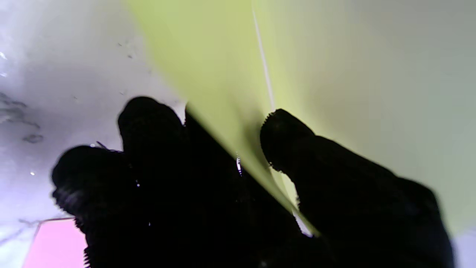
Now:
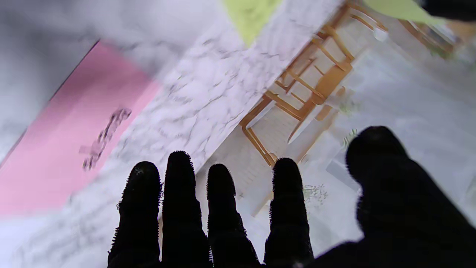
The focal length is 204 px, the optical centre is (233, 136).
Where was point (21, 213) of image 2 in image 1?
out of view
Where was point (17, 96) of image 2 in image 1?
out of view
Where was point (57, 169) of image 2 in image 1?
out of view
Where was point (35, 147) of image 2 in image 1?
out of view
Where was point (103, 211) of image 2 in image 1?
out of view
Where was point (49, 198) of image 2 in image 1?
out of view
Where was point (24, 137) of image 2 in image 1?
out of view
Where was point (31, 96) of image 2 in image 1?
out of view
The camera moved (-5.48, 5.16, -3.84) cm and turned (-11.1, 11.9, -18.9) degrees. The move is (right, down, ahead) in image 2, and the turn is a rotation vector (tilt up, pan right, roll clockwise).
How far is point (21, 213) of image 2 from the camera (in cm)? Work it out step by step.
In image 1: out of view, so can't triangulate
Estimated depth ≈ 17.5 cm
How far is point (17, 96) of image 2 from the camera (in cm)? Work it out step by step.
In image 1: out of view, so can't triangulate
Estimated depth ≈ 11.9 cm
